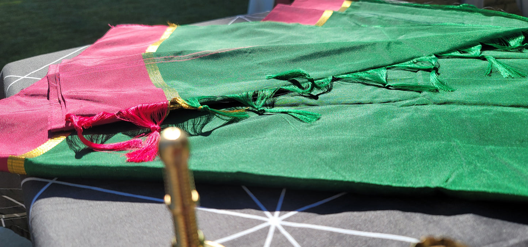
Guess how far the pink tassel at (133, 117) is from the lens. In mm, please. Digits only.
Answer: 552
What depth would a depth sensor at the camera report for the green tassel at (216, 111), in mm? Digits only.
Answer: 564
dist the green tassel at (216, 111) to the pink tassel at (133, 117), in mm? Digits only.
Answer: 78
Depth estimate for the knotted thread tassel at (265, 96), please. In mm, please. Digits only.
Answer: 600
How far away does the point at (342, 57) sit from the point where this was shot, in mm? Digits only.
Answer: 693
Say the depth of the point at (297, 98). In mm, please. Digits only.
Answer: 601
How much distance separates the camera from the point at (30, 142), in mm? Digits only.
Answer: 538
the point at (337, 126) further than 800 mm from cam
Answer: no
